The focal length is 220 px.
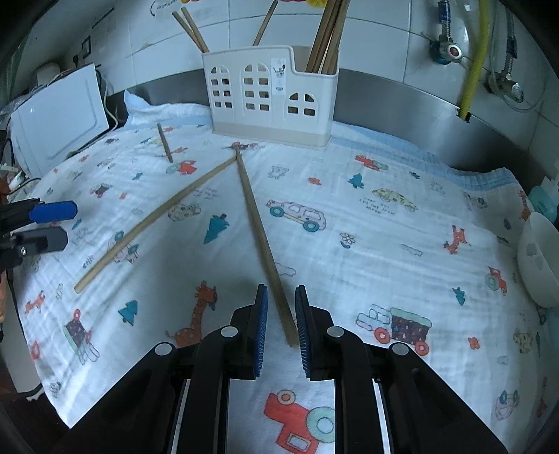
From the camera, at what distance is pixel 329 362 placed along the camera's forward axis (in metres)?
0.068

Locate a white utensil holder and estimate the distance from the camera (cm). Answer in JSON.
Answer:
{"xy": [273, 98], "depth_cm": 23.7}

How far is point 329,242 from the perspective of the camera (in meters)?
0.165

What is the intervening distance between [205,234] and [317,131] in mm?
198

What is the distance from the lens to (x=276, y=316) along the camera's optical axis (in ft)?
0.412

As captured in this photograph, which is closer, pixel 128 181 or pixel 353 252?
pixel 353 252

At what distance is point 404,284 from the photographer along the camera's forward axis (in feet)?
0.451

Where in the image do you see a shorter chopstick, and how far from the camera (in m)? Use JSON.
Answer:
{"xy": [165, 143], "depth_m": 0.300}

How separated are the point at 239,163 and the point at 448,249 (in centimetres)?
24.6

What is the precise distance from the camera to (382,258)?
15.4cm

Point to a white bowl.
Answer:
(538, 258)

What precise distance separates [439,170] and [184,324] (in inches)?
15.14

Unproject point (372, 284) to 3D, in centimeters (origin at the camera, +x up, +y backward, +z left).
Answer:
(-3.3, -13.9, -6.6)

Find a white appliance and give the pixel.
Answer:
(59,122)

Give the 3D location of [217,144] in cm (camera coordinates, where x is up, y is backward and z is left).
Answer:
(13.7, -28.6, 8.9)

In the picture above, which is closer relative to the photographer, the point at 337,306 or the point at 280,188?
the point at 337,306

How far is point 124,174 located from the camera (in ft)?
0.811

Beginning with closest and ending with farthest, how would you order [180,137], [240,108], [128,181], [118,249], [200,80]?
[118,249]
[128,181]
[240,108]
[180,137]
[200,80]

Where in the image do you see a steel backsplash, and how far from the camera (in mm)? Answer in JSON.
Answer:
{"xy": [402, 105], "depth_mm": 263}

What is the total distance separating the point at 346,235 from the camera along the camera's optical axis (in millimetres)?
170

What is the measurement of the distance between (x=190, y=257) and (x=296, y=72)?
23.4 cm

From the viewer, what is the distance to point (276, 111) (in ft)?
0.822
